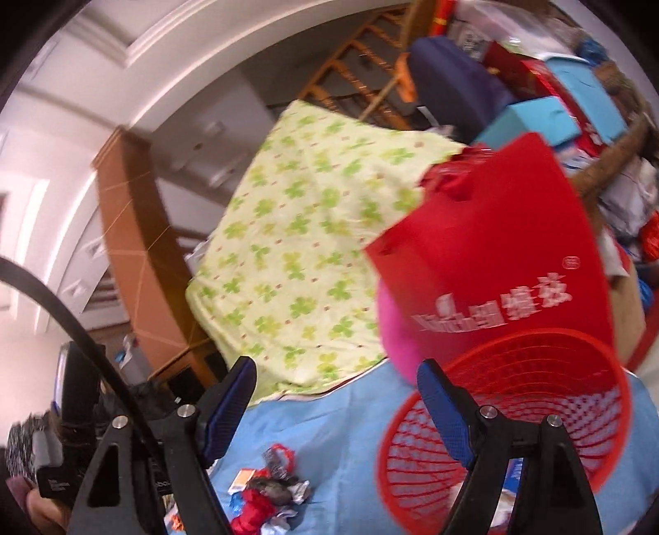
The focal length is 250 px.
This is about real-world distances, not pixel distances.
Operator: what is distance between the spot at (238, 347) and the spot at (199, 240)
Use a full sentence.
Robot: Taking depth into account, the spot at (238, 347) and the spot at (199, 240) are 141.0 inches apart.
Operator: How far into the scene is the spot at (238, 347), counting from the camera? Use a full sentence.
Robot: Measured from the camera, the spot at (238, 347) is 43.9 inches away.
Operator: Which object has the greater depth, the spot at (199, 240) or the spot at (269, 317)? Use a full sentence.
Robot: Seen from the camera, of the spot at (199, 240) and the spot at (269, 317) the further one is the spot at (199, 240).
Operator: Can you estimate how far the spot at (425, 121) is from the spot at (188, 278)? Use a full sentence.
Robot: The Euclidean distance from the spot at (188, 278) to the spot at (425, 121) measures 67.0 inches.
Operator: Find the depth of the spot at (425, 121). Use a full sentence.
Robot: From the viewpoint of this photo, the spot at (425, 121) is 45.1 inches away.
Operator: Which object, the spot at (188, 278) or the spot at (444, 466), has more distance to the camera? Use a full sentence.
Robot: Between the spot at (444, 466) and the spot at (188, 278), the one that lies farther from the camera is the spot at (188, 278).
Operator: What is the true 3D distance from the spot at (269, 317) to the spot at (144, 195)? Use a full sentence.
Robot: The real-world distance between the spot at (269, 317) and the spot at (144, 195) is approximately 49.0 inches.
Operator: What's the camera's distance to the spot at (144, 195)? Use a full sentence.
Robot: The range from the camera to the spot at (144, 195) is 50.1 inches.
